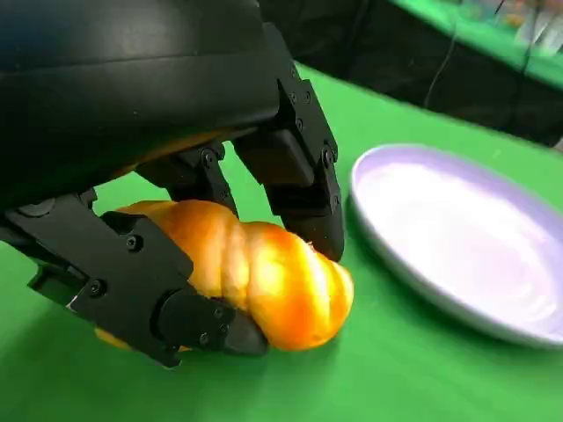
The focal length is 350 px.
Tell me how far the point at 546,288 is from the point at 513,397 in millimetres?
102

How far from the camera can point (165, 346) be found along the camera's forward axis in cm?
8.7

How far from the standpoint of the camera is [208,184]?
0.147 meters

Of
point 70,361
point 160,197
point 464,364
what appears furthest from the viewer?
point 160,197

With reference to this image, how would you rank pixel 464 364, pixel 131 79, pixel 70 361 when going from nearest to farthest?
pixel 131 79, pixel 70 361, pixel 464 364

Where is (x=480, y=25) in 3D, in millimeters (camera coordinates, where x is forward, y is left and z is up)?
(802, -456, 441)

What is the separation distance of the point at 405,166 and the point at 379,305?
0.162m

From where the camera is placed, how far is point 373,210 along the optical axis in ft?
0.844

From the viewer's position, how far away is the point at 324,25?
0.860 meters

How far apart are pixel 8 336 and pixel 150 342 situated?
0.297 ft

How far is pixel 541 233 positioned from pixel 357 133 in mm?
189

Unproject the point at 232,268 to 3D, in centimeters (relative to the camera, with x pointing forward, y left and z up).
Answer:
(11.3, 1.7, -1.8)

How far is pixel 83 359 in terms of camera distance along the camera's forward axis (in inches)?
5.24

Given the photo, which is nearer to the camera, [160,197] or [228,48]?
[228,48]

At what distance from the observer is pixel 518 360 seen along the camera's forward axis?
0.614ft

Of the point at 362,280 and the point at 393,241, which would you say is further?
the point at 393,241

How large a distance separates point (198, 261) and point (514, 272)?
0.754ft

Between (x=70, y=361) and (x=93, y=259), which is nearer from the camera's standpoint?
(x=93, y=259)

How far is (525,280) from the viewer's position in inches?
9.33

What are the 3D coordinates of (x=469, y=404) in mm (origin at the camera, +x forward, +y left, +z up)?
(160, -85, -90)

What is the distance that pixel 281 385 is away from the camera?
145 mm

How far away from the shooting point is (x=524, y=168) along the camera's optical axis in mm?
411

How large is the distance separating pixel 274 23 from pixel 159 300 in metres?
0.940
